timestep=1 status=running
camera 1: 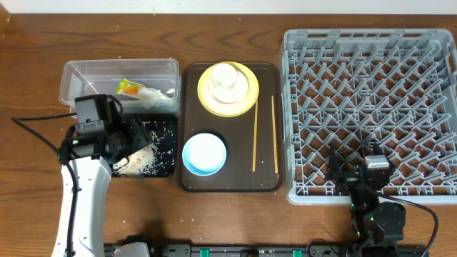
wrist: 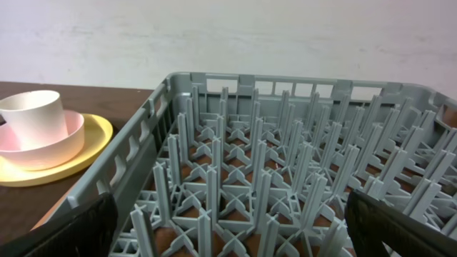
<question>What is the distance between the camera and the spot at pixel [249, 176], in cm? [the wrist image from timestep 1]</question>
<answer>33 centimeters.</answer>
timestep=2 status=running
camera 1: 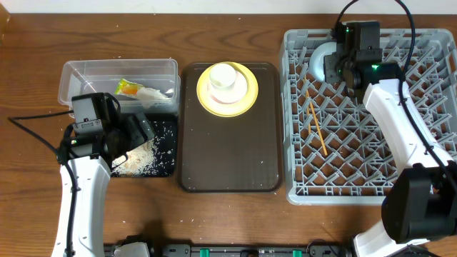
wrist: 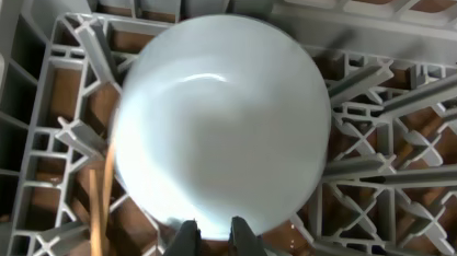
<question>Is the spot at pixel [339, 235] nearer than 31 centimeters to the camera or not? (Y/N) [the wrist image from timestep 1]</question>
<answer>Y.</answer>
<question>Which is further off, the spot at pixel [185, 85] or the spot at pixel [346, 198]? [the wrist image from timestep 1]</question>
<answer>The spot at pixel [185, 85].</answer>
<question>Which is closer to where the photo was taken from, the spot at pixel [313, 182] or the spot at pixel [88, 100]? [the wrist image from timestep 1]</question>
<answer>The spot at pixel [313, 182].</answer>
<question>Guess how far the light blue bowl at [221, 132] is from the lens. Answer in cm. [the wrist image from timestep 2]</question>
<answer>16 centimeters.</answer>
